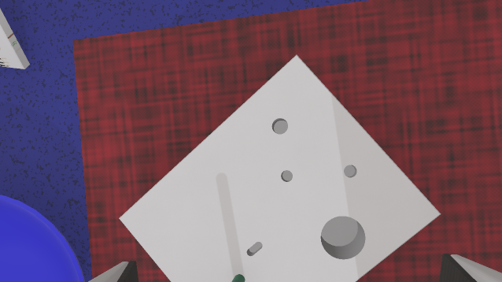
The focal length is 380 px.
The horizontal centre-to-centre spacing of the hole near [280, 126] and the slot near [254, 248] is 6.8 centimeters.
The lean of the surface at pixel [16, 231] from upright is 68 degrees.
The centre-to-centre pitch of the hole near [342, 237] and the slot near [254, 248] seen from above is 4.8 centimeters.
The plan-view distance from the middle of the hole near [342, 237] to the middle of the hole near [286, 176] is 4.4 centimeters.
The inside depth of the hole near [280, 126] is 1.1 centimeters.
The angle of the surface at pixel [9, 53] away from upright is 43 degrees.
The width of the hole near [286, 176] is 0.6 centimeters.
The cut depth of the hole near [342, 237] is 3.1 centimeters.
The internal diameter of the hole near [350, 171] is 0.7 centimeters.
